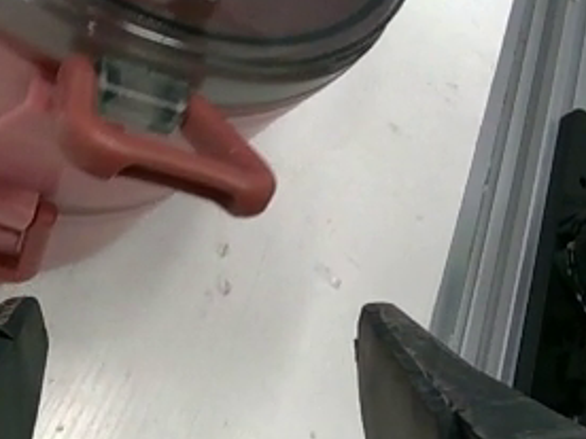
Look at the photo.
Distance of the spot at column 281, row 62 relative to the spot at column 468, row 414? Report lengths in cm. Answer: Estimated: 9.7 cm.
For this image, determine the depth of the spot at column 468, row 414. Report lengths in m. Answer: The camera is 0.093 m from the spot at column 468, row 414.
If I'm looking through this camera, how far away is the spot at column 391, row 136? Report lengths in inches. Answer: Depth: 16.0 in.
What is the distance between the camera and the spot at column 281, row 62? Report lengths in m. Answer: Its depth is about 0.171 m.
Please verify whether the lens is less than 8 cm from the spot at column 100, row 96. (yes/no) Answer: No
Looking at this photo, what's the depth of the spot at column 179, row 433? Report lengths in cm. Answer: Looks like 29.5 cm.
